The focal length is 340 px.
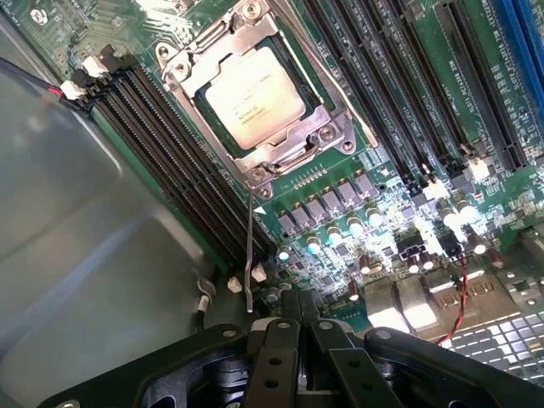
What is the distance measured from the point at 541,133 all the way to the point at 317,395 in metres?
0.172

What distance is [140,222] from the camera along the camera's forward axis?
0.661 feet

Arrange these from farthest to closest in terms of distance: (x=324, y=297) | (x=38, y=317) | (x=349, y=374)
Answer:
(x=324, y=297)
(x=38, y=317)
(x=349, y=374)

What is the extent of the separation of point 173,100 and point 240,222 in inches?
3.29

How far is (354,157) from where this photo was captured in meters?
0.187

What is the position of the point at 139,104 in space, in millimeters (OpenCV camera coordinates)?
(-74, -58, 187)

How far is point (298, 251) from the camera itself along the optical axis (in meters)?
0.222

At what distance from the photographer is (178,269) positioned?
0.696 ft

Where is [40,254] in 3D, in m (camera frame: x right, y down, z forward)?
(-0.099, 0.020, 0.142)

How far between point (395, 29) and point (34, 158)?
0.182m

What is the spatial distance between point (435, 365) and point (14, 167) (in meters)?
0.180

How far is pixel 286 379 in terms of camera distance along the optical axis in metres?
0.077

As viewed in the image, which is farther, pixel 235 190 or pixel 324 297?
pixel 324 297

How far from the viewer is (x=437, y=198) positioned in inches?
6.75

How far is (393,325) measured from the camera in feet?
0.659

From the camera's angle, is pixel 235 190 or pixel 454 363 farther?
pixel 235 190

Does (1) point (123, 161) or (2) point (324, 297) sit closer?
(1) point (123, 161)

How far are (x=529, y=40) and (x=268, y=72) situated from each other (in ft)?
0.376

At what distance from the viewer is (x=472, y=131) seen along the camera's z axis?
170mm

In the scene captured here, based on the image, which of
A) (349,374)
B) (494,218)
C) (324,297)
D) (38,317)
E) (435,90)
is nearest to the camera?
(349,374)

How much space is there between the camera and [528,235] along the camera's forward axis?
0.188m

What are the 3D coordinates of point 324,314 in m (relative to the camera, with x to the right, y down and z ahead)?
(0.038, 0.078, 0.244)

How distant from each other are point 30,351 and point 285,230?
0.141 m
